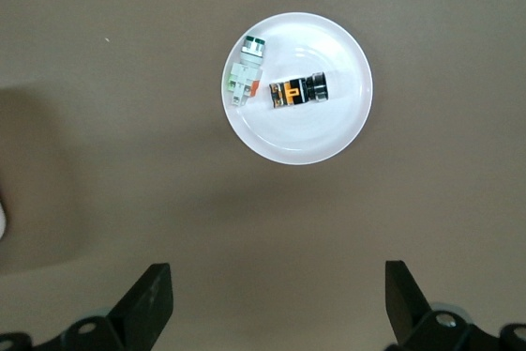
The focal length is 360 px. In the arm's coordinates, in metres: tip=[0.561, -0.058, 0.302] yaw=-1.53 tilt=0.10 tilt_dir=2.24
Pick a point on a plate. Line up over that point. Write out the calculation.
Plate: at (305, 43)
Spot straight below the gripper: (310, 141)
Gap right in the picture ≈ -0.006 m
Gap up in the picture ≈ 0.121 m
Picture right, in the arm's axes = (cos(yaw), sin(yaw)) = (cos(-1.53), sin(-1.53)) = (0.041, -0.999)
Picture up, in the arm's axes = (-sin(yaw), cos(yaw)) = (0.999, 0.041)
Move = gap right * picture right + gap up * picture up = -0.006 * (0.041, -0.999) + 0.121 * (0.999, 0.041) = (0.121, 0.011) m
Target = tip + move = (0.561, -0.058) + (0.121, 0.011) = (0.682, -0.047) m
Length of the move = sqrt(0.121^2 + 0.011^2) = 0.121 m
Lined up already (within 0.02 m)? 0.121 >= 0.02, so no
